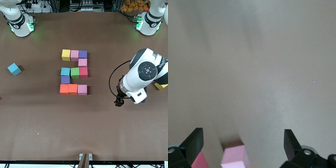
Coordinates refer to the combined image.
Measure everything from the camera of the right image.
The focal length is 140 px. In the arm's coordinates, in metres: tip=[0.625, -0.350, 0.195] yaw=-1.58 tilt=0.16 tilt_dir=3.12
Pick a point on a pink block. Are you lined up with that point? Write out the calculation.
Pink block: pixel (233, 156)
Going straight down, the gripper lands at: (248, 88)
Offset right in the image ~ -0.044 m
Offset up in the image ~ -0.181 m
Image right, in the arm's axes = (cos(yaw), sin(yaw)) = (cos(-1.58), sin(-1.58)) = (-0.009, -1.000)
Image up, in the arm's axes = (-sin(yaw), cos(yaw)) = (1.000, -0.009)
Move = offset right * image right + offset up * image up = -0.044 * (-0.009, -1.000) + (-0.181) * (1.000, -0.009) = (-0.181, 0.046) m
New position = tip + move = (0.625, -0.350) + (-0.181, 0.046) = (0.444, -0.304) m
Length of the move = sqrt((-0.181)**2 + 0.046**2) = 0.187 m
Lined up (within 0.02 m)? 0.187 >= 0.02, so no
